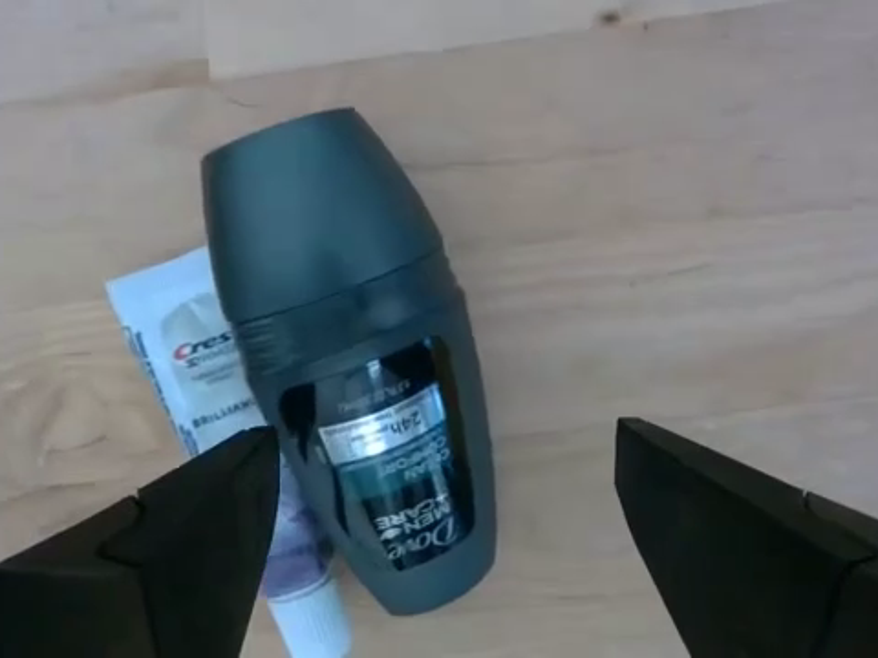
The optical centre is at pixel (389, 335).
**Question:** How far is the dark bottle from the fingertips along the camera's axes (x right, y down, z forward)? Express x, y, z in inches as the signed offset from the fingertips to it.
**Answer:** (-0.7, -0.7, 0.1)

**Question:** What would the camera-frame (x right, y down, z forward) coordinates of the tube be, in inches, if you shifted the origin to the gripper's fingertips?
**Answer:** (-2.0, -0.2, 1.2)

